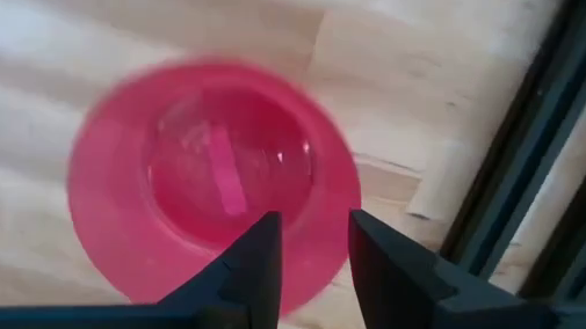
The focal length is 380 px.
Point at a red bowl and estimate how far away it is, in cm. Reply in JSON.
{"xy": [209, 148], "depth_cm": 18.7}
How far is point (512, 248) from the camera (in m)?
0.208
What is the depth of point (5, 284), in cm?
21.6
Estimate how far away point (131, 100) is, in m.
0.183
